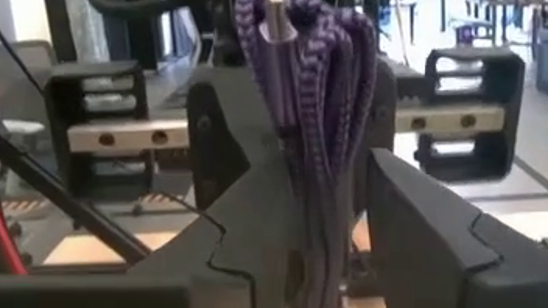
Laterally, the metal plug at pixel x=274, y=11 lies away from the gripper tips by 1.2 cm left.
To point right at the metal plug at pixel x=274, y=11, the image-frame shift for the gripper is up.
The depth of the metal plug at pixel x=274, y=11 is 10.2 cm.
